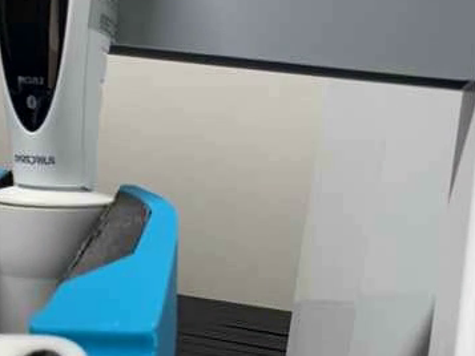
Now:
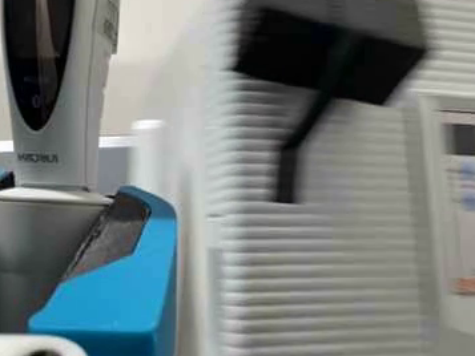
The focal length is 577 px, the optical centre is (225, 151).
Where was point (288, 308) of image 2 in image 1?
out of view
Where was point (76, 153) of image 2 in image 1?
moved
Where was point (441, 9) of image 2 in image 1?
out of view
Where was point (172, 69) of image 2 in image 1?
out of view
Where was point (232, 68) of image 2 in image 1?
out of view
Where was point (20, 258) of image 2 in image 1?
moved
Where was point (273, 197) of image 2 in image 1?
out of view
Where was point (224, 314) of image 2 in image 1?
out of view
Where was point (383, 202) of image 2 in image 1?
out of view
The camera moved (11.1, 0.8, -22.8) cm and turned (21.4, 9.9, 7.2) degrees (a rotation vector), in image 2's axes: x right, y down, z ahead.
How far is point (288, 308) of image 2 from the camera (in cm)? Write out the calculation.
In image 1: out of view, so can't triangulate
Depth ≈ 33.2 cm
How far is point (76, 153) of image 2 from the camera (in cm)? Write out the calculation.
In image 1: it moved, so can't triangulate
Depth ≈ 12.6 cm
